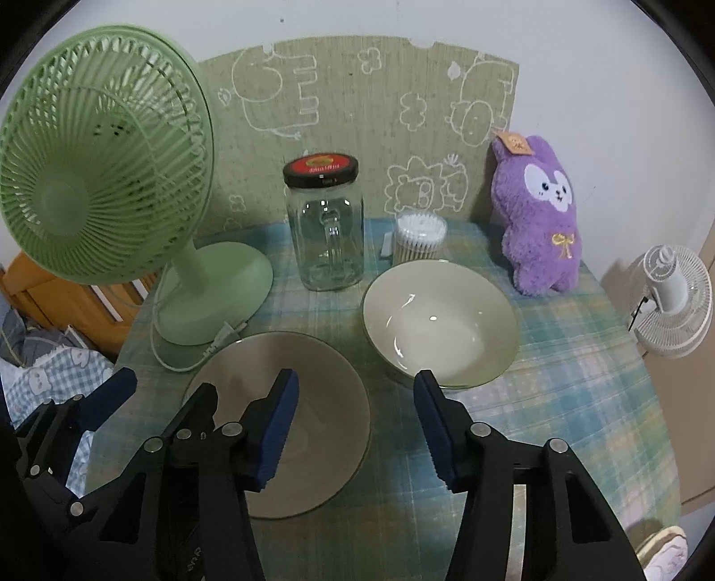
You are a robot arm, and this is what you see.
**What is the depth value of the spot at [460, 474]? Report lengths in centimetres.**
6.2

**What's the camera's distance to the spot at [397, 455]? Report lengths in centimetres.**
19.3

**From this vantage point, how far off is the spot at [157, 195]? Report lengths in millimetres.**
125

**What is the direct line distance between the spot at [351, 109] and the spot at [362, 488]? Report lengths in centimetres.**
39.2

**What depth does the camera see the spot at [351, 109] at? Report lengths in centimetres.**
27.5

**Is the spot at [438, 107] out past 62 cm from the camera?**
No.

